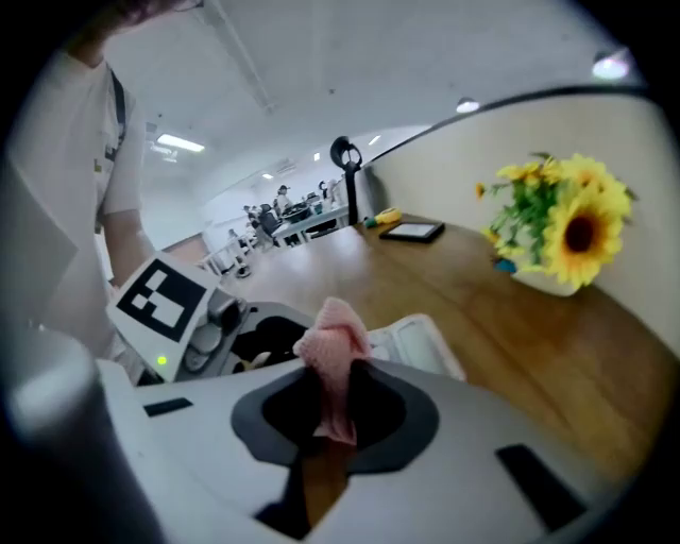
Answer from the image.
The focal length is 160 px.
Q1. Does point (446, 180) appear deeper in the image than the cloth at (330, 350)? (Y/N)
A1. Y

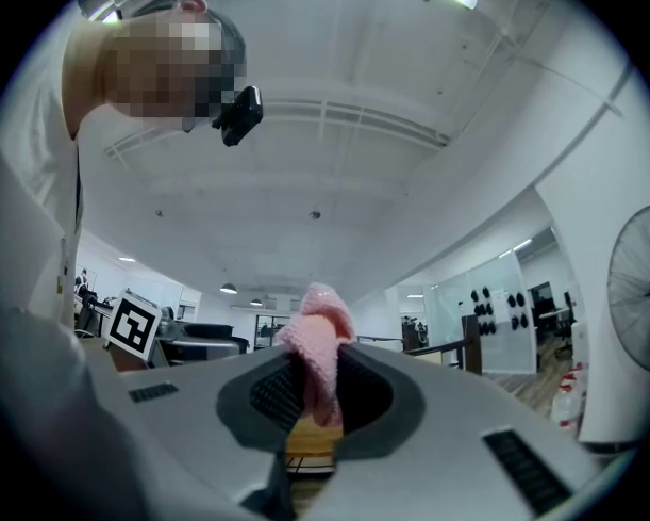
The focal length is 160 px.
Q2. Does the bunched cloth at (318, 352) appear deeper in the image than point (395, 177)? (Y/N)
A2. N

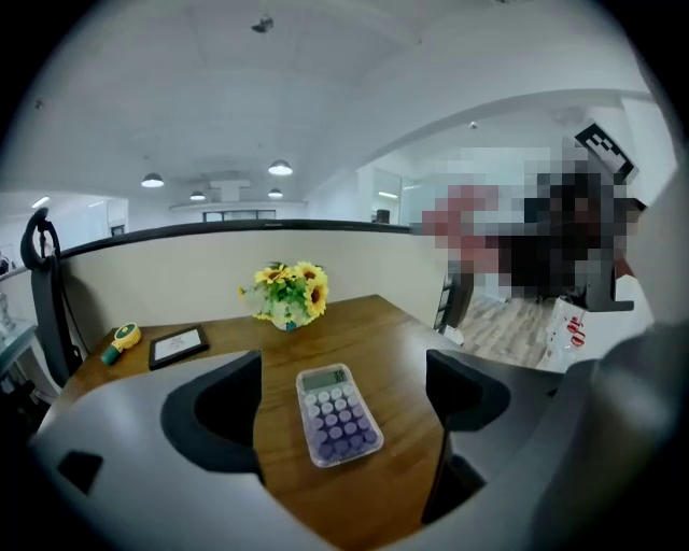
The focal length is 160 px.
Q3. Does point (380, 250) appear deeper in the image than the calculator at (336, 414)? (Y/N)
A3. Y

